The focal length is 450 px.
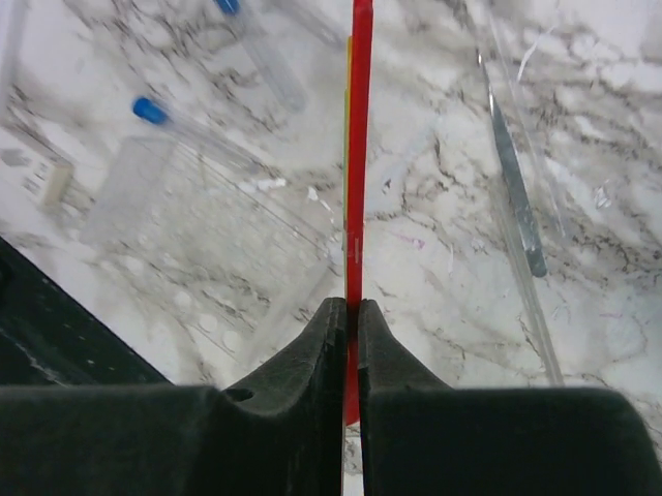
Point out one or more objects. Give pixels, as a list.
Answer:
- flat clear plastic rack (207, 227)

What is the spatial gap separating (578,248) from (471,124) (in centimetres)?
8.9

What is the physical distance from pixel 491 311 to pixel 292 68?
0.596ft

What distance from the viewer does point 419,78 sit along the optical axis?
0.24 meters

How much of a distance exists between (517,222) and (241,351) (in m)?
0.20

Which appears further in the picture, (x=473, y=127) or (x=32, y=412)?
(x=473, y=127)

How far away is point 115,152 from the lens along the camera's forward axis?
306mm

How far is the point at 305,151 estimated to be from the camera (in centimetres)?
26.8

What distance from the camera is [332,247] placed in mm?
275

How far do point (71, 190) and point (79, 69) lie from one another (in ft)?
0.26

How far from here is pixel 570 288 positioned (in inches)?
9.37

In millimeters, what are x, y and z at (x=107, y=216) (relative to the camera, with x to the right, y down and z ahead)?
(-151, -21, 318)

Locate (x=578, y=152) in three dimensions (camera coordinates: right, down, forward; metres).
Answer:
(0.130, -0.050, 0.224)

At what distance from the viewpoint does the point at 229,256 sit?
0.974 feet

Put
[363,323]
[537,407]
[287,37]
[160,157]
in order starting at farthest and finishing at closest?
[160,157], [287,37], [363,323], [537,407]

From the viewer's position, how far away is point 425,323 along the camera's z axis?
267 mm

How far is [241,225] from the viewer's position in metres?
0.29

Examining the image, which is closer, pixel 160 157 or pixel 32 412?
pixel 32 412
